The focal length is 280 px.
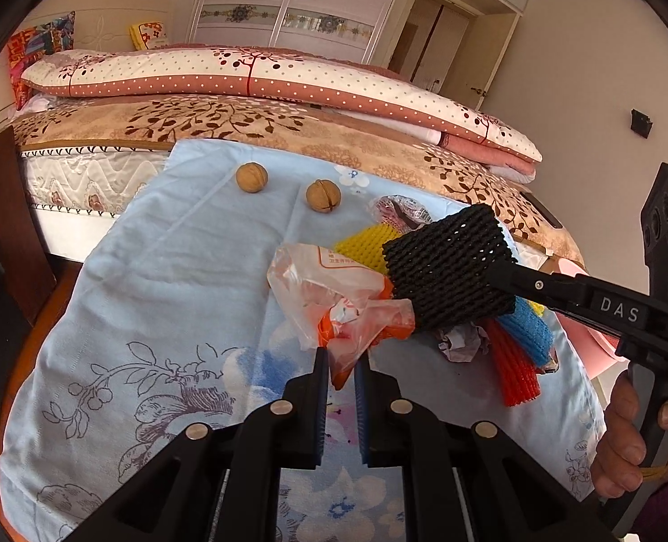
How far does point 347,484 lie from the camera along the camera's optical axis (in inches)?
4.42

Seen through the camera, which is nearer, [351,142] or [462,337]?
[462,337]

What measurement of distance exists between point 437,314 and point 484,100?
113.05 inches

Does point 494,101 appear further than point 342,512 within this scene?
Yes

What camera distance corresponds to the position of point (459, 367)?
192 mm

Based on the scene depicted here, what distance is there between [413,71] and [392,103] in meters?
3.177

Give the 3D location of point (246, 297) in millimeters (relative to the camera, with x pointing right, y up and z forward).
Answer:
(-61, -18, 186)

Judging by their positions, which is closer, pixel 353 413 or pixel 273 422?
pixel 273 422

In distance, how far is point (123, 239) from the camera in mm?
182

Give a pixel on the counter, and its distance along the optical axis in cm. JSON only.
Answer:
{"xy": [160, 279], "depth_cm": 17.2}

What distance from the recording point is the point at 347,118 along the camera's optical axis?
0.581 meters

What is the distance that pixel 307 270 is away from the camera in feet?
0.419

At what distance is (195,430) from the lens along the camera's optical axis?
0.203ft

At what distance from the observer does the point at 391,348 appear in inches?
7.45

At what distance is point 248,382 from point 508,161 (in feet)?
2.834

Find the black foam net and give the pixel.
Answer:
(448, 275)

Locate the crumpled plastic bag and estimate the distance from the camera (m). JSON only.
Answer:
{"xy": [335, 297], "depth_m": 0.123}

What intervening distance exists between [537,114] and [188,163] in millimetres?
2310

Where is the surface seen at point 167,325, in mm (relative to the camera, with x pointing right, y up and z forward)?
(-106, -33, 150)

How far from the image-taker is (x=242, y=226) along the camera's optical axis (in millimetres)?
240
